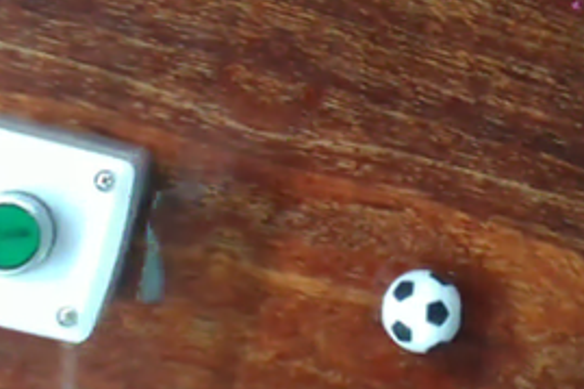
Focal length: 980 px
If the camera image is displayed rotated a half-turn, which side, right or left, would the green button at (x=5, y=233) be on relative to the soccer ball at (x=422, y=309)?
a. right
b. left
a. right

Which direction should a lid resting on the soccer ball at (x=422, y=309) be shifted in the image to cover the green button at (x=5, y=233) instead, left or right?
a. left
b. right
a. left

